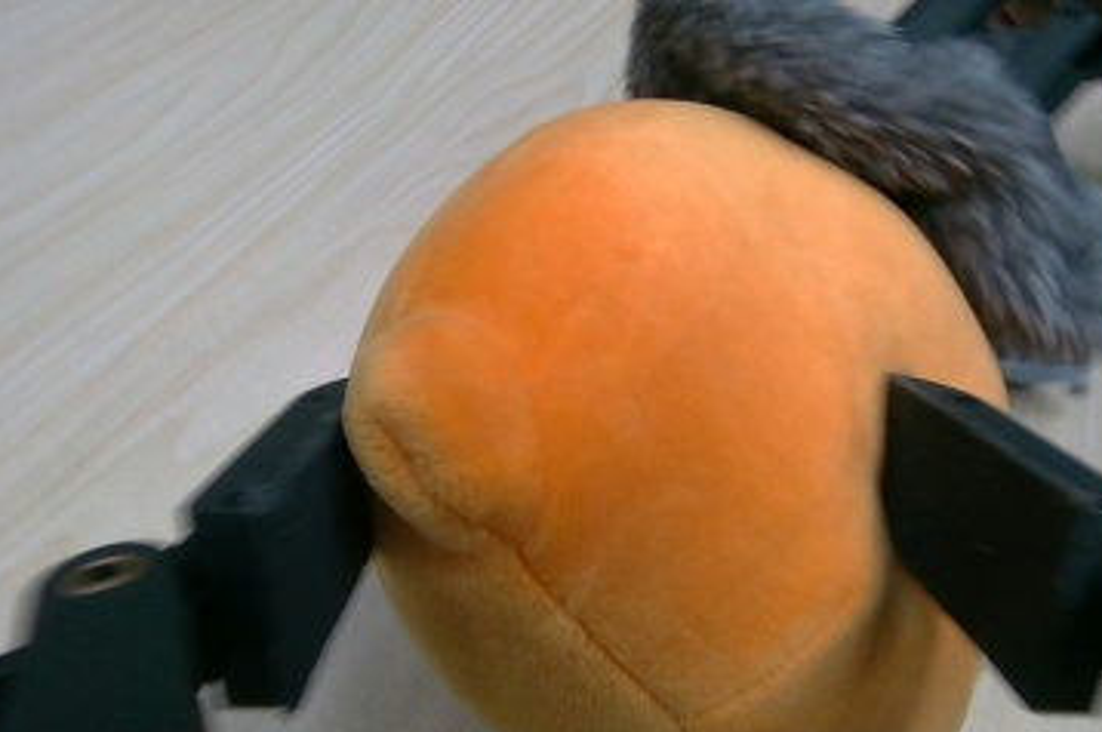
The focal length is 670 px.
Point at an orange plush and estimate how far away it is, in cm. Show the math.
Position in the image: (663, 299)
Edge pixels: (346, 419), (881, 419)
Size in the image = 881 - 346 = 535 px
Physical size ≈ 7.2 cm
Distance from the camera = focal length × physical size / size in the image = 670 × 7.2 / 535 = 9.0 cm
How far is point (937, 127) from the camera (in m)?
0.109
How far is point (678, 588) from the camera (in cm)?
8.4
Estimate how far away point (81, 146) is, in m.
0.250
